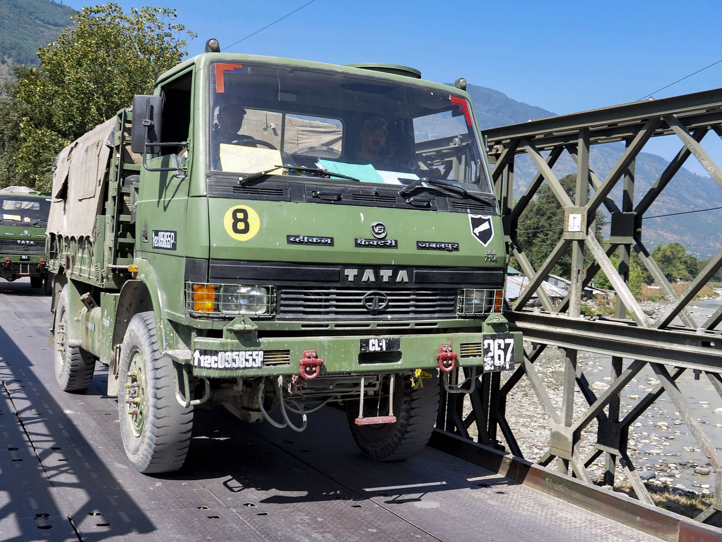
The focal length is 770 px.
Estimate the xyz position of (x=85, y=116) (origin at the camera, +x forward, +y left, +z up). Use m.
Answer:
(26.18, 9.20, 5.17)

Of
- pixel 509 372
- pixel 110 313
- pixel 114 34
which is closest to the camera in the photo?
pixel 110 313

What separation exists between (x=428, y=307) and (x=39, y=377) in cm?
641

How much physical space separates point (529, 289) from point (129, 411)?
359 centimetres

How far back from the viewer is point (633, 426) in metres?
16.1

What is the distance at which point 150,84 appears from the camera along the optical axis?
2525cm

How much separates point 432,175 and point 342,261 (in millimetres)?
1166

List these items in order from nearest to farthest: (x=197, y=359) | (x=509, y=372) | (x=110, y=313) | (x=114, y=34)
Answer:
1. (x=197, y=359)
2. (x=110, y=313)
3. (x=509, y=372)
4. (x=114, y=34)

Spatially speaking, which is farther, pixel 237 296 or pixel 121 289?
pixel 121 289

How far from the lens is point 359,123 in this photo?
5748mm

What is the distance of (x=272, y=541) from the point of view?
4710mm

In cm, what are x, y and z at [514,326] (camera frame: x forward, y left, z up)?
(697, -141, -51)

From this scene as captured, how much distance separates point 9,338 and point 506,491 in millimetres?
10303

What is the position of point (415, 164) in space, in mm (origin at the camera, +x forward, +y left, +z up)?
(5801, -412, 804)

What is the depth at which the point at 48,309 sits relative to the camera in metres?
19.0

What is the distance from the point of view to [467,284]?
5.57 metres

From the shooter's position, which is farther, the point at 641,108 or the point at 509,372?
the point at 509,372

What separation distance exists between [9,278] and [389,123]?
2014 centimetres

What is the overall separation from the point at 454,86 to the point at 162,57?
21968mm

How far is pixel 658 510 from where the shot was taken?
507 centimetres

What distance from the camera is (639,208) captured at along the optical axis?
22.6 ft

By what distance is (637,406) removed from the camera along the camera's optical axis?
6653 mm

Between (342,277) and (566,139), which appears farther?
(566,139)
